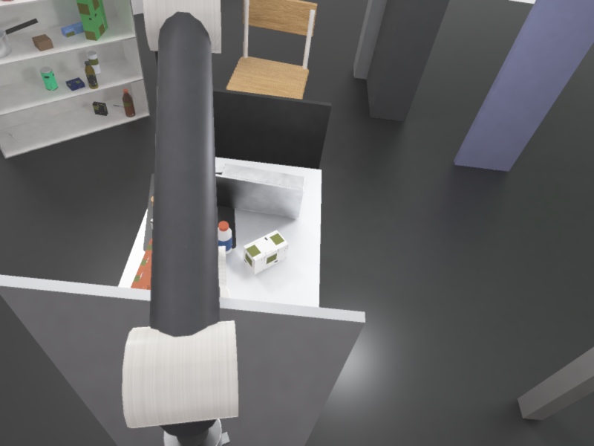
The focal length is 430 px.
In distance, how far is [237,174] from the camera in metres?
1.599

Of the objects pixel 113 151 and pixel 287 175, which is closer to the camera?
pixel 287 175

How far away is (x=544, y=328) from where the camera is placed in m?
2.226

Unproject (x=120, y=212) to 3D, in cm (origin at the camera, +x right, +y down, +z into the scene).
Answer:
(-97.5, -5.5, 239.6)

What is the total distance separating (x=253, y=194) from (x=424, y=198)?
1.655 m

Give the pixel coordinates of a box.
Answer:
(265, 252)

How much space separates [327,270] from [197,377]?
1.884 meters

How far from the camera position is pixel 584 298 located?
2.379 metres

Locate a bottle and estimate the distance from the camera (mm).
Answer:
(225, 236), 1312 mm

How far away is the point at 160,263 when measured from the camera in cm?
50.2

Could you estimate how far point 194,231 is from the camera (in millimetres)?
517

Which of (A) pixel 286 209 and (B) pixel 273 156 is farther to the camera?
(B) pixel 273 156

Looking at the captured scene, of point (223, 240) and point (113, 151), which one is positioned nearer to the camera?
point (223, 240)

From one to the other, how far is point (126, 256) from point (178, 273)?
6.168 feet

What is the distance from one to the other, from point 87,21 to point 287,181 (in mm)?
1661

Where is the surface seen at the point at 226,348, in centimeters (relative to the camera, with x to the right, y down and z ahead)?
(-7.4, 13.3, 45.6)

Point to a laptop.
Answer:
(259, 191)

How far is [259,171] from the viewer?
162.3 centimetres

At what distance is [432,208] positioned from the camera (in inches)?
106.23

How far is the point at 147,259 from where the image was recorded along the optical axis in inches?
50.56
